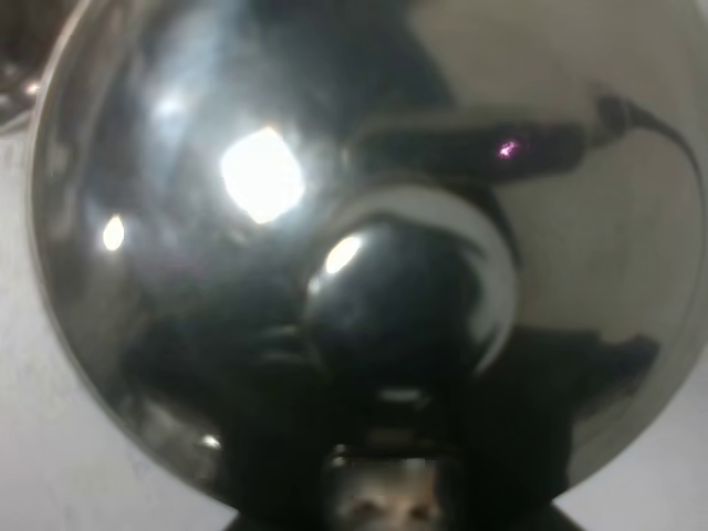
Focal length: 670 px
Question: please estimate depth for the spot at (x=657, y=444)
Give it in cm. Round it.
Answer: 28 cm

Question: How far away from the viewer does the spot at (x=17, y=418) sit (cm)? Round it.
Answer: 25 cm

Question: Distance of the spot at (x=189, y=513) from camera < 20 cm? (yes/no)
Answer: No

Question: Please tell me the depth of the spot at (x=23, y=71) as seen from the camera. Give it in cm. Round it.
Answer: 22 cm

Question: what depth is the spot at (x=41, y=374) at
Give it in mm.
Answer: 245 mm

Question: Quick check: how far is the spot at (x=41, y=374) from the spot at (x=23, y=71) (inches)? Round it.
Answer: 4 in

